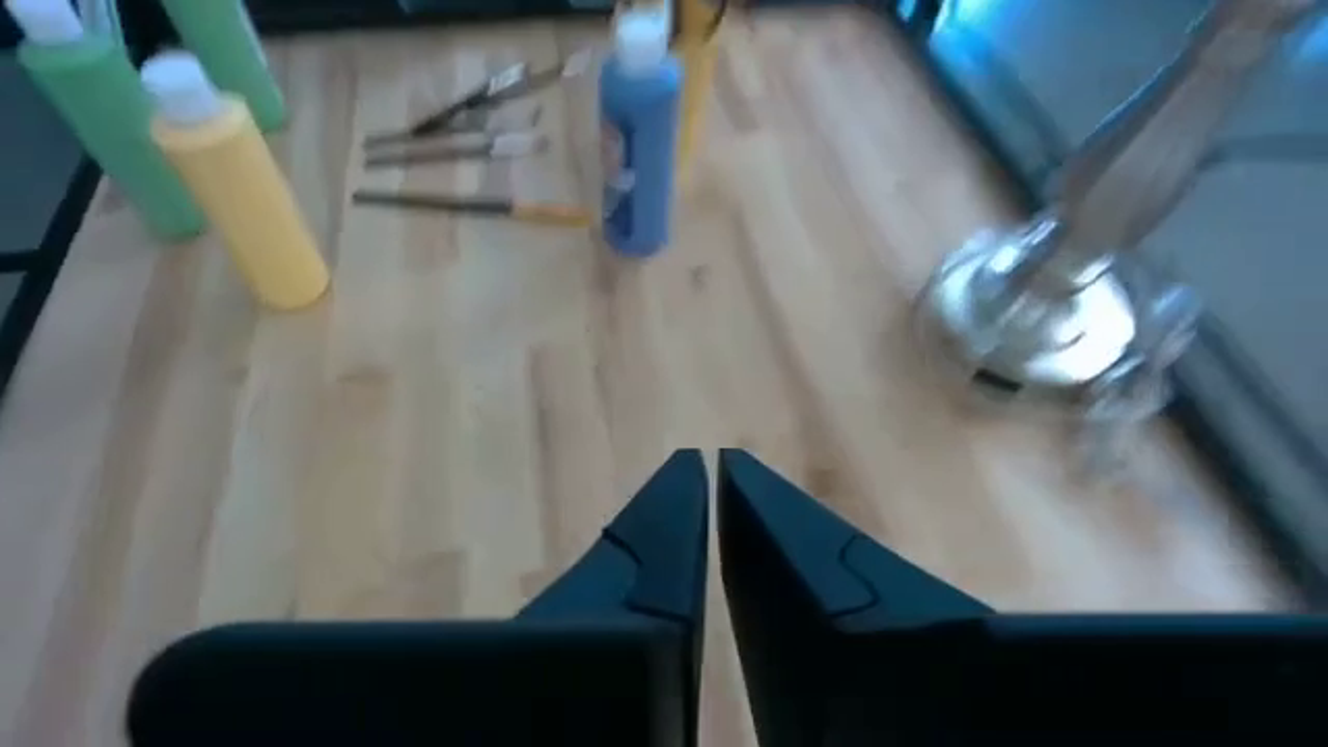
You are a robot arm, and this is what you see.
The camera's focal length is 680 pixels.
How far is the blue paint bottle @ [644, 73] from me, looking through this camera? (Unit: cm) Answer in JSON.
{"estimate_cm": 39.1}
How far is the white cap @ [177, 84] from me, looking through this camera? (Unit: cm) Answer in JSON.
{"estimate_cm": 33.8}
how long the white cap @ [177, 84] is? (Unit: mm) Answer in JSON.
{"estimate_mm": 42}
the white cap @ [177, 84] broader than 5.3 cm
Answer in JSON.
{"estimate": false}
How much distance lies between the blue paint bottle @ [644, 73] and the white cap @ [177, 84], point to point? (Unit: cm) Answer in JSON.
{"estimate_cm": 24.2}
